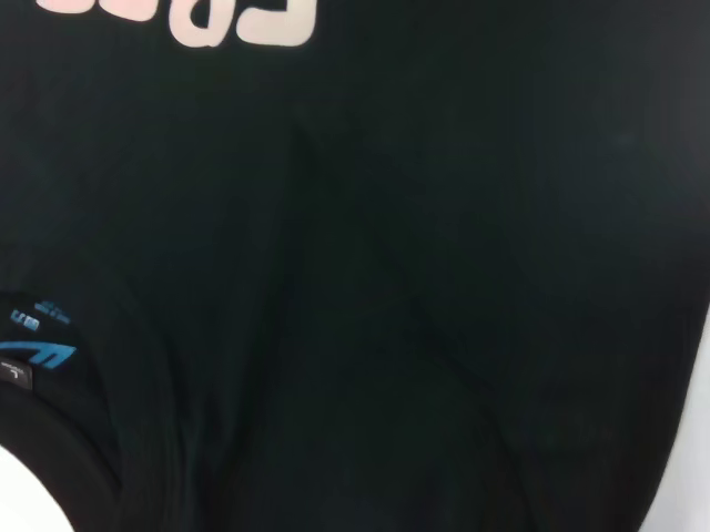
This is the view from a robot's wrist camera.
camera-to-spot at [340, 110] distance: 24.6 centimeters
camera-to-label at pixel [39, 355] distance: 28.0 centimeters
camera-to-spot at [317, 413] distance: 23.1 centimeters
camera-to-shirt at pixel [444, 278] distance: 22.1 centimeters
